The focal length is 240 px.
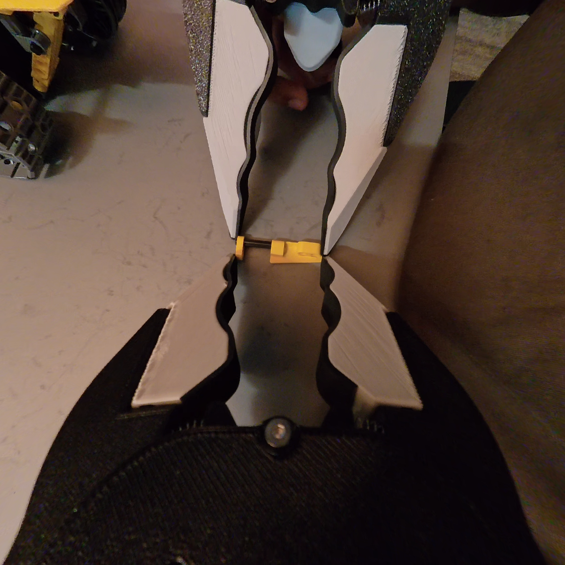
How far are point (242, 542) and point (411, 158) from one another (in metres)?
0.218

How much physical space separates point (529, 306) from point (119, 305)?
208mm

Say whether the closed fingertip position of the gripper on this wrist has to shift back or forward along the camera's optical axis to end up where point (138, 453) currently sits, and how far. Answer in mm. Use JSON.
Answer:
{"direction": "back", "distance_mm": 102}

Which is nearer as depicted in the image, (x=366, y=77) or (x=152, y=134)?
(x=366, y=77)

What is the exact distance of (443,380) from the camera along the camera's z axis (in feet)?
0.220

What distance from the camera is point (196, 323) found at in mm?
86

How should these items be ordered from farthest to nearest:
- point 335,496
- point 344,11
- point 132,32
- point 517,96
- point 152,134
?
point 132,32 → point 152,134 → point 517,96 → point 344,11 → point 335,496

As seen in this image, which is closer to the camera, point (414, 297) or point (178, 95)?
point (414, 297)

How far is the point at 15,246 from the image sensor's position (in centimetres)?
15.0

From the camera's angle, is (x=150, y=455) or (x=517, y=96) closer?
(x=150, y=455)

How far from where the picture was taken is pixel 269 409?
0.443 feet

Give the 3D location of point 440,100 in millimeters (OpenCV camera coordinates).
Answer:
(126, -145, 189)

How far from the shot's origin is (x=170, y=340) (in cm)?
7.9

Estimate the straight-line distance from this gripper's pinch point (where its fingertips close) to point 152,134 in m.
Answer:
0.135

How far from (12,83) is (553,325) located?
0.942 feet

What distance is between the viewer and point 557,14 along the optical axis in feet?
0.427

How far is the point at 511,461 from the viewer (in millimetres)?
99

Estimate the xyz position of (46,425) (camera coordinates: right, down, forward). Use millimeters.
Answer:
(-128, 77, 129)

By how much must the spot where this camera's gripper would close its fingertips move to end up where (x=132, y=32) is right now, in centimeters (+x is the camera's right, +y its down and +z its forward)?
(-12.2, -18.9, 4.1)

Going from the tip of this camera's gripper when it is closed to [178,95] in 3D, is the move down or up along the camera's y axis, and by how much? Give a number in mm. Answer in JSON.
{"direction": "up", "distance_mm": 129}

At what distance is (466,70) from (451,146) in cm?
163.0

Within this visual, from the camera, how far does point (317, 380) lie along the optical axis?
0.083 m

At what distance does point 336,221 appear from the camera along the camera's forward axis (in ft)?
0.438

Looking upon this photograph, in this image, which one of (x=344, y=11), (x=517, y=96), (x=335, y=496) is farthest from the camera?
(x=517, y=96)

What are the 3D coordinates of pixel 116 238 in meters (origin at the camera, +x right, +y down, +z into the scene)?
(-0.108, -0.029, 0.154)

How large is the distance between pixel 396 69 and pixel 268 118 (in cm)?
10.7

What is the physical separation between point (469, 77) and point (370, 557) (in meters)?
1.773
